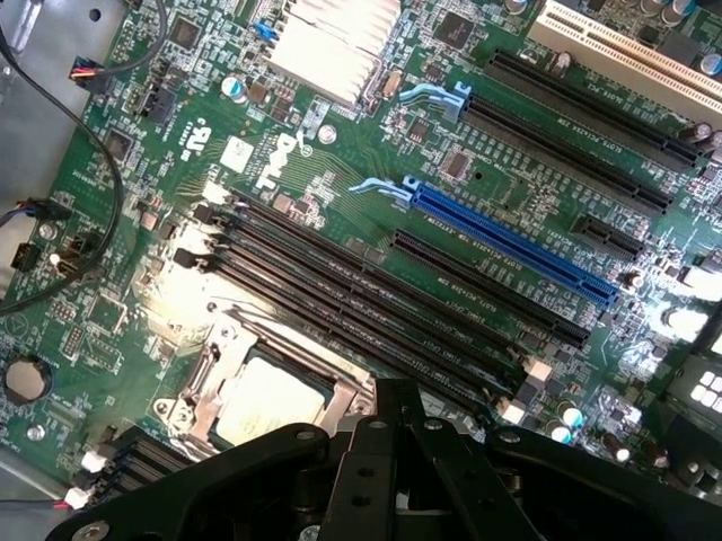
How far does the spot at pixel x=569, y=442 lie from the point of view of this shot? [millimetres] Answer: Roughly 191 millimetres.
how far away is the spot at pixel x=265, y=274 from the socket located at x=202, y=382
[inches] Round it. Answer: Best guess: 2 inches.
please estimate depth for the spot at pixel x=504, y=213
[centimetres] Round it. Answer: 19 centimetres, roughly.
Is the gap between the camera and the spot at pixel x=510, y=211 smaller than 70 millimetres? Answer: No
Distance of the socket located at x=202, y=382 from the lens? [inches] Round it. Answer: It's 8 inches away.
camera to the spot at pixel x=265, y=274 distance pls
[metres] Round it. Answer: 0.20 metres.
